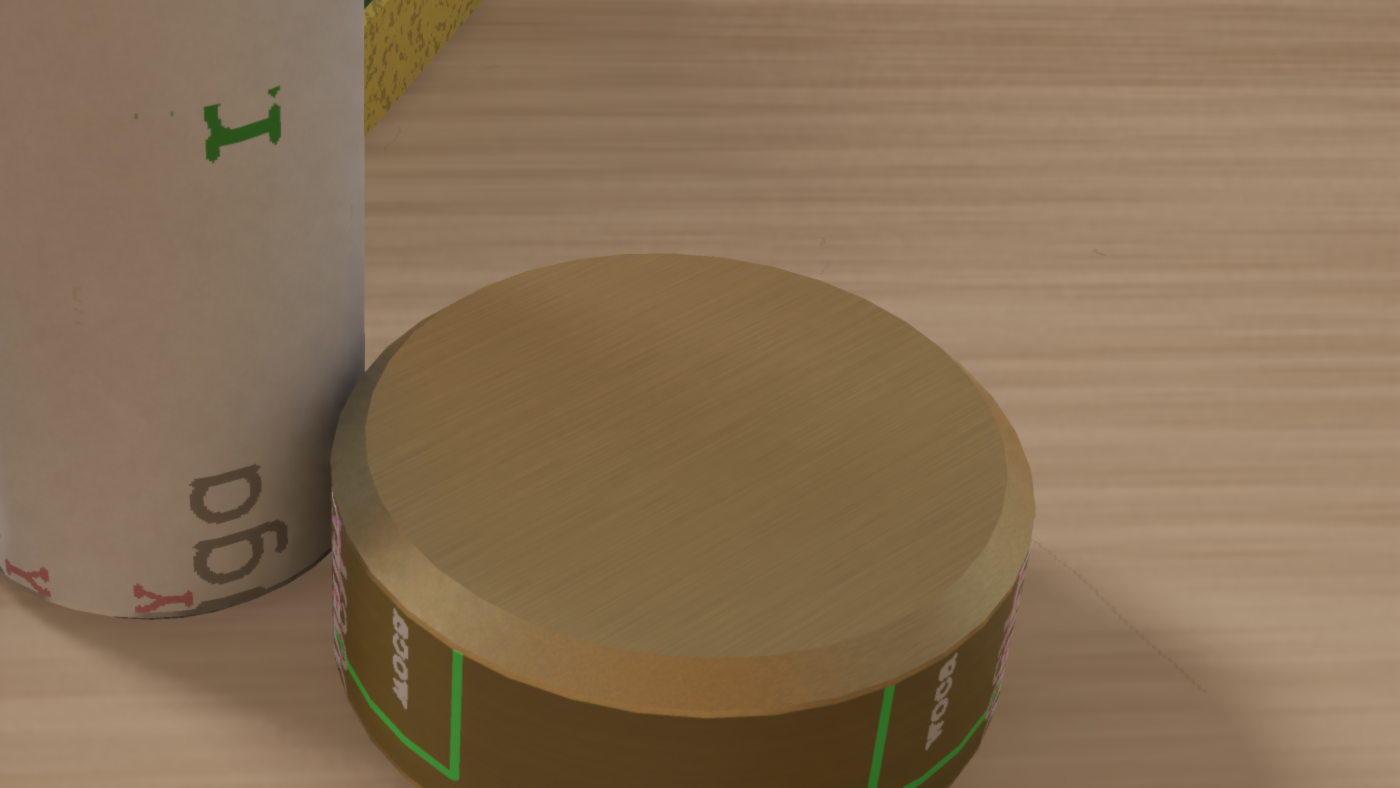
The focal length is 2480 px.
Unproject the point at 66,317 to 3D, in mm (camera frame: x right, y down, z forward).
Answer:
(-72, -9, 282)

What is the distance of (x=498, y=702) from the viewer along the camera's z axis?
0.894 feet

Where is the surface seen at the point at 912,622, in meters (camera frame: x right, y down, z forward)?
(0.024, 0.025, 0.276)

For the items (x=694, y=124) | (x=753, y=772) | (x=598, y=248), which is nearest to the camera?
(x=753, y=772)

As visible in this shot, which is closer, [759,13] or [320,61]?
[320,61]

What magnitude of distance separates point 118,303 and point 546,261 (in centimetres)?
11.4

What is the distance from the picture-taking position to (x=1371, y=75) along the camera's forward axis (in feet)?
1.490

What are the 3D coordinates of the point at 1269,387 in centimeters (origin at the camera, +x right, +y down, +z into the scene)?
(8.6, -0.1, 37.5)

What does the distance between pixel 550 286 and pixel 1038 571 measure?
77mm

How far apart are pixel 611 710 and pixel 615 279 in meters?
0.073

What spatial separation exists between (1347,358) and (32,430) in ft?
0.655

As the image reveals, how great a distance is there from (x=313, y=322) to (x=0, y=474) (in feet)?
0.142

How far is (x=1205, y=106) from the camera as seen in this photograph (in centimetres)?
44.0

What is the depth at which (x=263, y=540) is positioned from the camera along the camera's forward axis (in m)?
0.309

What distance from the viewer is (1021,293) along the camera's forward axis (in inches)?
15.32

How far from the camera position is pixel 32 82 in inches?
10.37

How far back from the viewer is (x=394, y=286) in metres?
0.377

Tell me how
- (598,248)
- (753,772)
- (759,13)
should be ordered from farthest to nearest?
1. (759,13)
2. (598,248)
3. (753,772)

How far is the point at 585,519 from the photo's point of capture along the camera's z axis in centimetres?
28.4

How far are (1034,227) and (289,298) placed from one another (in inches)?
6.06

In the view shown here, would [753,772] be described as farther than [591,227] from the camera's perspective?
No

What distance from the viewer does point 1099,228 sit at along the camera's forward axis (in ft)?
1.331
